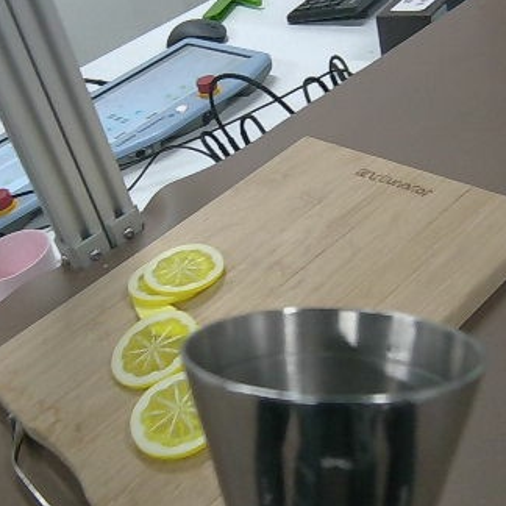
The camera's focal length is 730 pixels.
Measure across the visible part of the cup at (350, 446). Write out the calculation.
Real size ~ 3.7 cm
Opposite edges: (210, 446), (455, 446)
Size in the image = 455 - 210 = 245 px
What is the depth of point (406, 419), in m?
0.099
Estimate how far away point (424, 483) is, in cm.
10.6
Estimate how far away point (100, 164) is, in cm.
56.4
